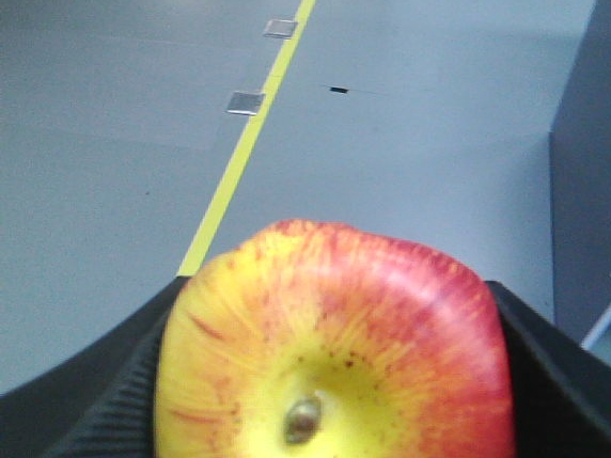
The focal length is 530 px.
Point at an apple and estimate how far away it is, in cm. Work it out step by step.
Position in the image: (326, 340)
Opposite edges: (162, 338), (503, 338)
Span in the image = 503 - 162 = 341 px
Physical span ≈ 6.3 cm
Distance from the camera = focal length * physical span / span in the image = 530 * 6.3 / 341 = 9.8 cm
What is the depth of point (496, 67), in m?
1.901
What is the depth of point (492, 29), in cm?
203.9
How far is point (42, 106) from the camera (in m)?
1.913
